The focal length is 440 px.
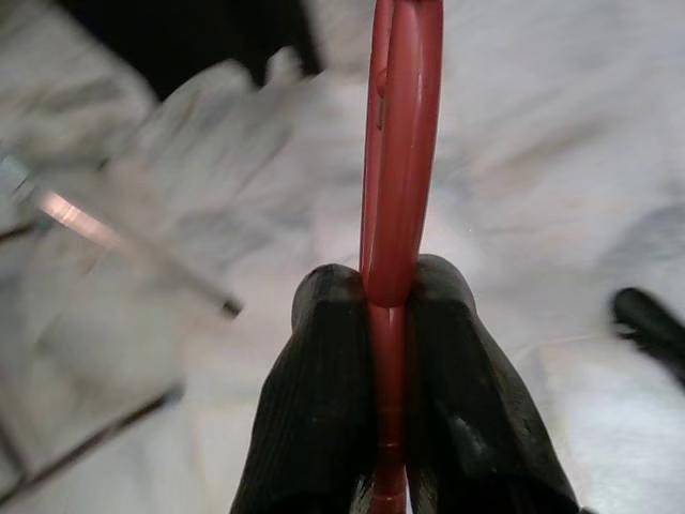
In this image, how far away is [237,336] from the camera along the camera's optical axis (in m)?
0.770

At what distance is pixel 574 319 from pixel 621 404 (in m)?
0.132

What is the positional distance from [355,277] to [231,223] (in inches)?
30.28

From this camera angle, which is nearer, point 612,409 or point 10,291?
point 612,409

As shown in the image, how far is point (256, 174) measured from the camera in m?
0.831

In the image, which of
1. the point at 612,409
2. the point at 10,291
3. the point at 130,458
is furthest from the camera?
the point at 10,291

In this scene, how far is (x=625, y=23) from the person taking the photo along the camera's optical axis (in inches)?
31.58

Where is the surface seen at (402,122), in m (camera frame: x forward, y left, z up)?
(0.067, -0.009, 0.021)

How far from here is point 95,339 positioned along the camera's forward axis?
2.662 ft

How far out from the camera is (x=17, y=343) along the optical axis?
838mm

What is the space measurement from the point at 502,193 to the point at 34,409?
3.076 ft

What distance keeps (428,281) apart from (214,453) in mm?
775

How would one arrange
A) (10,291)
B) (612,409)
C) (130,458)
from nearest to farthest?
(612,409), (130,458), (10,291)

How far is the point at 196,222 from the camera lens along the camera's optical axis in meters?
0.829

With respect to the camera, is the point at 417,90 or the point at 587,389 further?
the point at 587,389

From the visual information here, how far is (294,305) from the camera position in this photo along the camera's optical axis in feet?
0.269

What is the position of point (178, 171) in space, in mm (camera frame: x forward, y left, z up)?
(861, 334, 169)

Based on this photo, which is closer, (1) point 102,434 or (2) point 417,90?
(2) point 417,90

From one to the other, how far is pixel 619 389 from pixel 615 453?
0.290 ft

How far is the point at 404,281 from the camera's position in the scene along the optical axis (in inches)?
2.95

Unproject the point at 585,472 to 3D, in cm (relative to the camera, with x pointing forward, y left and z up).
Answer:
(61.3, -33.8, -30.4)

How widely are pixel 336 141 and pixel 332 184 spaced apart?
3.36 inches

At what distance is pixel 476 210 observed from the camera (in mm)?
764
